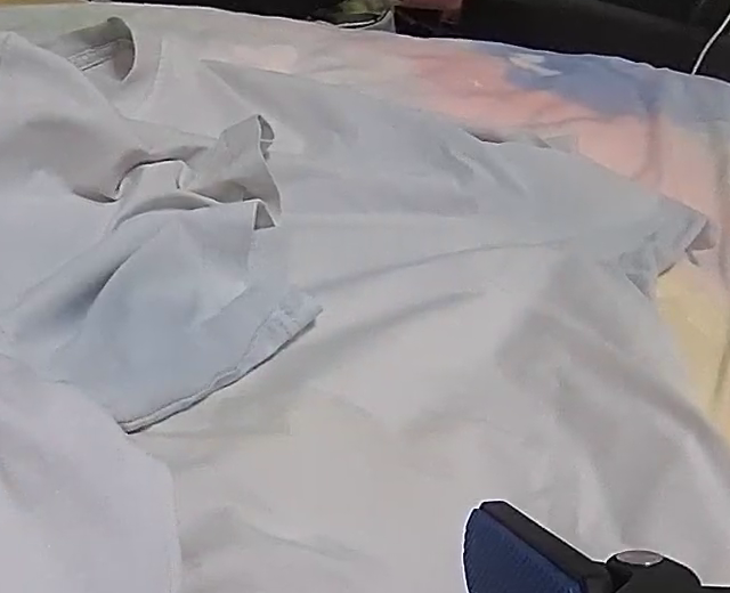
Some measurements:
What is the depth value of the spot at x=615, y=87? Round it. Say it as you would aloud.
seventy-nine centimetres
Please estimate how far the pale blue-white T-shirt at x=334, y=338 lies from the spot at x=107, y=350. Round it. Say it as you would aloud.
nine centimetres
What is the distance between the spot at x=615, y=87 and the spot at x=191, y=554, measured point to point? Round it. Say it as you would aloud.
seventy centimetres
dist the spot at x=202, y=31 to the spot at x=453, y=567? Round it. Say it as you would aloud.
forty-eight centimetres
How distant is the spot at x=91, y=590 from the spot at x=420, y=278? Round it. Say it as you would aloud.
twenty-two centimetres
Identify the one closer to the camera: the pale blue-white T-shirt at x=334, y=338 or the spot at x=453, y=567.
the spot at x=453, y=567
